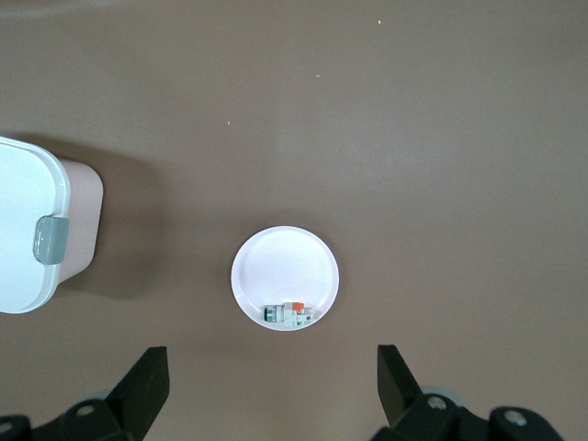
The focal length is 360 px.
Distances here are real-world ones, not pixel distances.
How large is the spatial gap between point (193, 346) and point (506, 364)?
1.866ft

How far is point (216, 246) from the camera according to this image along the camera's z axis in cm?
62.8

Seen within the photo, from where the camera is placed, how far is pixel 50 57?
59.9 centimetres

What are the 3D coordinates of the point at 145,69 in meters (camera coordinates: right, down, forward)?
(-0.254, -0.258, 0.595)

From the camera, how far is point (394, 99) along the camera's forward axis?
1.925 ft

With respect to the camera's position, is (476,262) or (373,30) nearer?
(373,30)

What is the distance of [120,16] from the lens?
587 millimetres

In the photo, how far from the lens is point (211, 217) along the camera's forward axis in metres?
0.622

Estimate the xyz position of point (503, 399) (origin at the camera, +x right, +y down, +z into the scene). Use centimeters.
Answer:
(37.8, 32.3, 64.2)

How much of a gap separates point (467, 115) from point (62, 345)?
0.833 meters

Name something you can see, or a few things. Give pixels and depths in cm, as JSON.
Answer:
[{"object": "pale pink plate", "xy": [284, 261], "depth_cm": 62.2}]

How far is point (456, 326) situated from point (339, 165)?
0.353m

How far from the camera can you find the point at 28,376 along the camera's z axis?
0.671 m

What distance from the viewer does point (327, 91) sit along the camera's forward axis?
0.589 metres

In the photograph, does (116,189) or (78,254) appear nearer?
(78,254)

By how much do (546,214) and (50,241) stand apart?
2.516 feet

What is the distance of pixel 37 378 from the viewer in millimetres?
670
